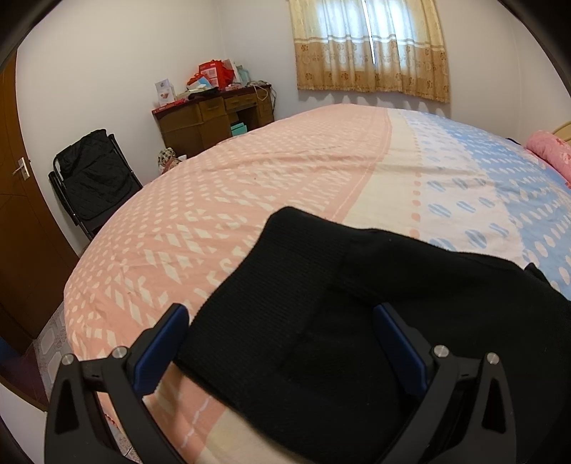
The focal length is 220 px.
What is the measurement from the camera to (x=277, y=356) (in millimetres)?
82

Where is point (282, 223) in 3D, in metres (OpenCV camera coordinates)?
(0.002, -0.012, 0.129)

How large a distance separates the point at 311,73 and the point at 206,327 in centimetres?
235.6

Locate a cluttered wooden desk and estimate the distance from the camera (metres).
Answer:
(214, 114), 1.450 metres

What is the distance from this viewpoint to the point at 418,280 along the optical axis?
0.102m

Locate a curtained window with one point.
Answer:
(371, 50)

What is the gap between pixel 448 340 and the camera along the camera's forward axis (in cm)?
7.9

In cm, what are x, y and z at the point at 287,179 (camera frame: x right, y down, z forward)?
(1.0, -7.5, 25.1)

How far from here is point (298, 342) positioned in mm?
86

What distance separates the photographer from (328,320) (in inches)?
3.65

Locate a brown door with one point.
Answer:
[14,214]

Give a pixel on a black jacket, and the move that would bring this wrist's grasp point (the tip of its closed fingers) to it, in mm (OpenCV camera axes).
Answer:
[96,175], offset (-1257, -505, 930)

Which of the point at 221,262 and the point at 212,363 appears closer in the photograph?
the point at 212,363

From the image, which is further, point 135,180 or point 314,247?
point 135,180

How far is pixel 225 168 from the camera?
298mm

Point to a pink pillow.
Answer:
(550, 150)

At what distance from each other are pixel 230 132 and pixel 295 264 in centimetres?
185.6

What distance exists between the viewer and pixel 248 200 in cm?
21.8

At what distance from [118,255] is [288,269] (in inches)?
7.07

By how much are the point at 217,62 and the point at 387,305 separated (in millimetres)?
2425

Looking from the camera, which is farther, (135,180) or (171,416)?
(135,180)

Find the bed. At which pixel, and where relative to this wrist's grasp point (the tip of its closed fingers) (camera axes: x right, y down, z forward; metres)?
(250, 171), offset (-0.038, -0.130, 0.148)

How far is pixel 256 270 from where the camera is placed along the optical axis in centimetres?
11.4
